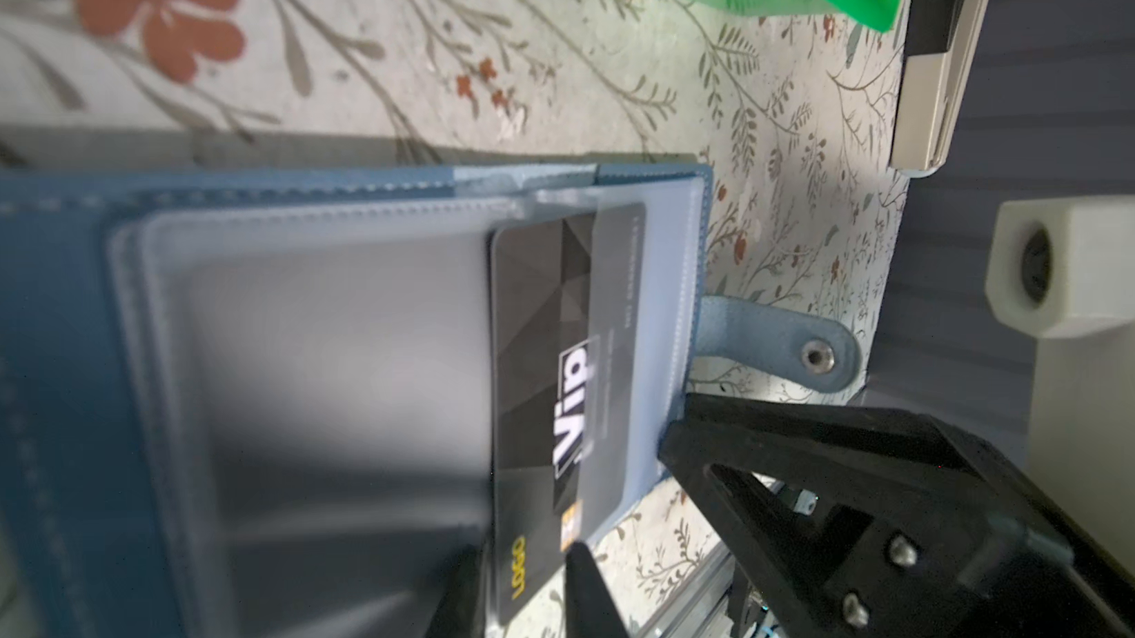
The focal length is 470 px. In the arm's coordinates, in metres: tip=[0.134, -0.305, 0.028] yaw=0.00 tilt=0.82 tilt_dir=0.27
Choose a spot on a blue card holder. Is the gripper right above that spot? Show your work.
Blue card holder: pixel (7, 247)
Going straight down, the gripper lands at: (496, 556)
Error right in the picture ~ -0.057 m
Error up in the picture ~ 0.067 m
Picture right, in the arm's axes = (cos(yaw), sin(yaw)) = (cos(0.00), sin(0.00)) = (1.000, 0.000)
Picture up, in the arm's axes = (-sin(yaw), cos(yaw)) = (0.000, 1.000)
Move = error right * picture right + error up * picture up = -0.057 * (1.000, 0.000) + 0.067 * (0.000, 1.000) = (-0.057, 0.067) m
New position = tip + move = (0.134, -0.305) + (-0.057, 0.067) = (0.077, -0.238) m
Distance to move = sqrt((-0.057)**2 + 0.067**2) = 0.088 m
Lined up (within 0.02 m)? 0.088 >= 0.02, so no
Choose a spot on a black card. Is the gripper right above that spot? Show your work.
Black card: pixel (563, 264)
Going straight down, the gripper lands at: (496, 556)
Error right in the picture ~ 0.019 m
Error up in the picture ~ 0.057 m
Picture right, in the arm's axes = (cos(yaw), sin(yaw)) = (cos(0.00), sin(0.00)) = (1.000, 0.000)
Picture up, in the arm's axes = (-sin(yaw), cos(yaw)) = (0.000, 1.000)
Move = error right * picture right + error up * picture up = 0.019 * (1.000, 0.000) + 0.057 * (0.000, 1.000) = (0.019, 0.057) m
New position = tip + move = (0.134, -0.305) + (0.019, 0.057) = (0.153, -0.248) m
Distance to move = sqrt(0.019**2 + 0.057**2) = 0.060 m
Lined up (within 0.02 m)? 0.060 >= 0.02, so no
